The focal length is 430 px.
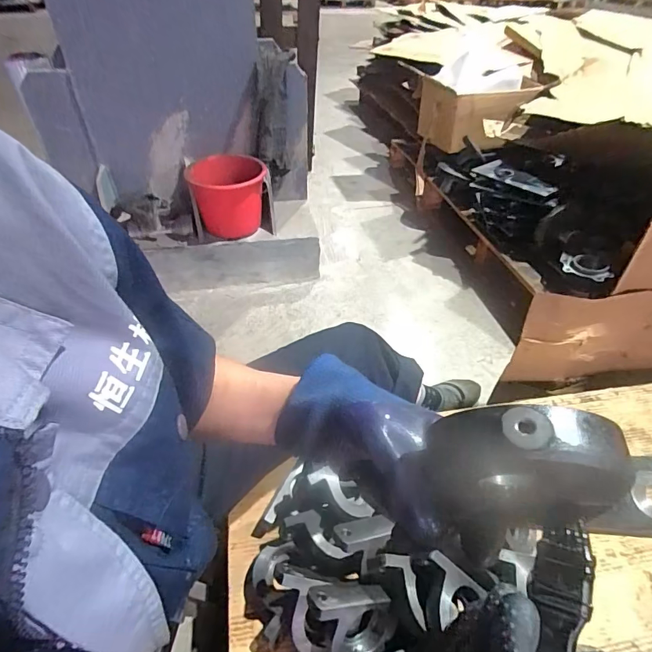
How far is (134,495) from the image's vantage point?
231 mm

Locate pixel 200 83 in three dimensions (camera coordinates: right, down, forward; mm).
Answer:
(-347, -670, 1181)

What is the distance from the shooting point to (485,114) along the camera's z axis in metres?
1.435

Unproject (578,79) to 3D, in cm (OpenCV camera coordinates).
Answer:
(88.9, -86.8, 150.8)

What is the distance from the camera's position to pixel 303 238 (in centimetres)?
129.6

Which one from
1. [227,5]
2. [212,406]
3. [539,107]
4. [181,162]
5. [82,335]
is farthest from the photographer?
[539,107]

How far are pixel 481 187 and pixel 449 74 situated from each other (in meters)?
0.593

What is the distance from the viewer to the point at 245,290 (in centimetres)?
133.0

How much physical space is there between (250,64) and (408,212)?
0.855 m

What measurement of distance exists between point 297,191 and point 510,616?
1402 mm

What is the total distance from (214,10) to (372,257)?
32.54 inches

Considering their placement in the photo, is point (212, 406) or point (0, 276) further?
point (212, 406)

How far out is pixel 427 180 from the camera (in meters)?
1.658

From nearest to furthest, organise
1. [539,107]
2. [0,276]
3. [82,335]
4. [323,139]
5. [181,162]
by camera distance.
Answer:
1. [0,276]
2. [82,335]
3. [181,162]
4. [539,107]
5. [323,139]

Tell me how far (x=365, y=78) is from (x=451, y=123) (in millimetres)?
1242

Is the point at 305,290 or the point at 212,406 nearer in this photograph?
the point at 212,406

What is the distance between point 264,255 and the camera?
4.243 feet

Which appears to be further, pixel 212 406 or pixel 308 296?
pixel 308 296

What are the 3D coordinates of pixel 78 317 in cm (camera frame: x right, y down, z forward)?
(-11.5, -0.4, 19.8)

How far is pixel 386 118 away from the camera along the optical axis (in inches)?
100.42

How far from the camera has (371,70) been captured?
2.443 m

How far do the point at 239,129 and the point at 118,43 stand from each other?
1.186 ft

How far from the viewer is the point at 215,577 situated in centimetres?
69.1
